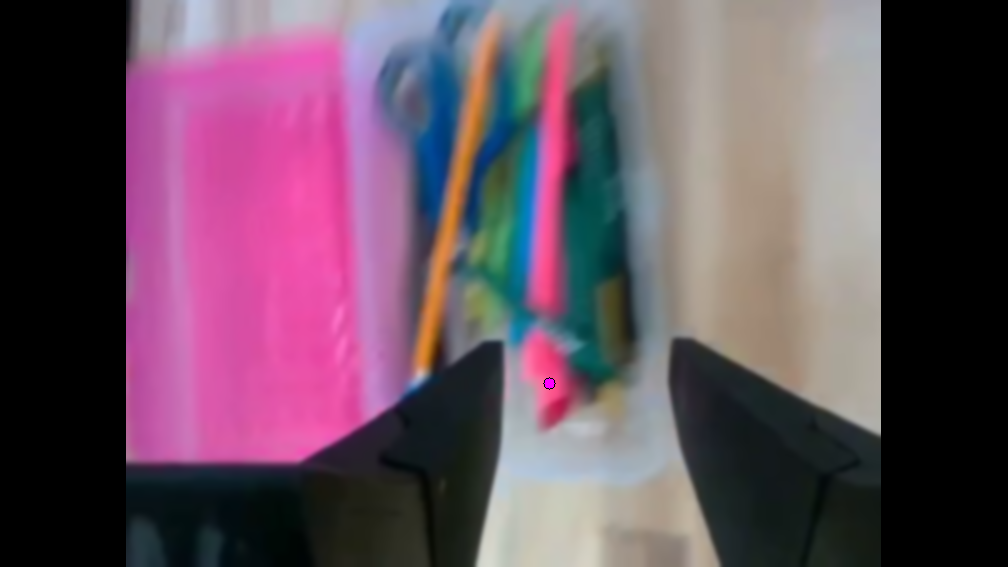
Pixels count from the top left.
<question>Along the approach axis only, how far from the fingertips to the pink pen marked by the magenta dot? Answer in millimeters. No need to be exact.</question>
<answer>105 mm.</answer>
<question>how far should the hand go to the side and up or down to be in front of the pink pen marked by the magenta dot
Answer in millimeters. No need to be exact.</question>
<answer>7 mm to the left, then 68 mm down.</answer>
